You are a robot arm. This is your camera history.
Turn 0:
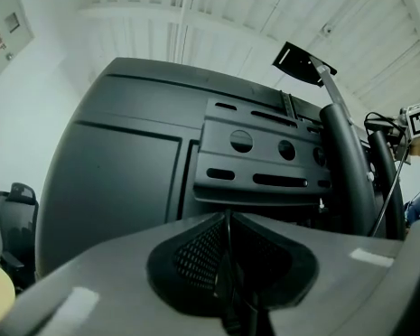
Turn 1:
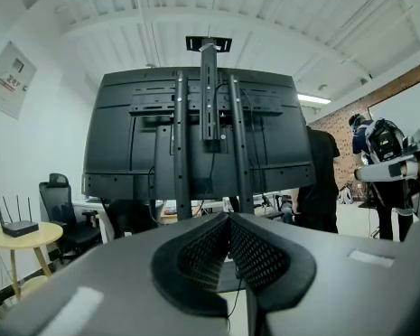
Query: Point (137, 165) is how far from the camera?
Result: 54.3cm.
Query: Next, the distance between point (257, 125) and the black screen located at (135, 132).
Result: 55.1cm.
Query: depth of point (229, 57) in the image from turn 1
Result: 172.6cm.
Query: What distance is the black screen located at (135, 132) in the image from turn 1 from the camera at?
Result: 56.0cm.
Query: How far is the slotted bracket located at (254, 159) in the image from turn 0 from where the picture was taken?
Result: 15.8cm.
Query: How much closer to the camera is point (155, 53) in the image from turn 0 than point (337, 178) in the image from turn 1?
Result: 123.7cm.
